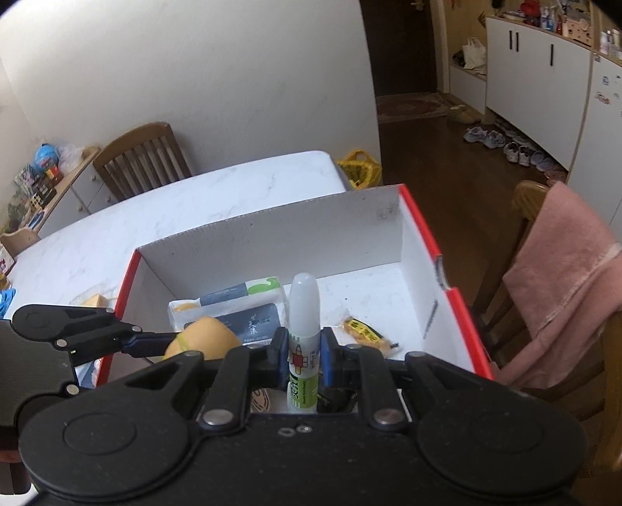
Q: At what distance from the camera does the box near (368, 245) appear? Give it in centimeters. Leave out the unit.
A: 29.2
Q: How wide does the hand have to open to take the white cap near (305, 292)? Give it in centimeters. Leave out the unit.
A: 1.4
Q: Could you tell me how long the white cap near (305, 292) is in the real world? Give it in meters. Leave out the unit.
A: 0.029
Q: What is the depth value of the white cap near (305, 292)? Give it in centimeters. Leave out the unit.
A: 12.7
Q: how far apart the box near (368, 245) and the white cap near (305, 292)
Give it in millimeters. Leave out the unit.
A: 180
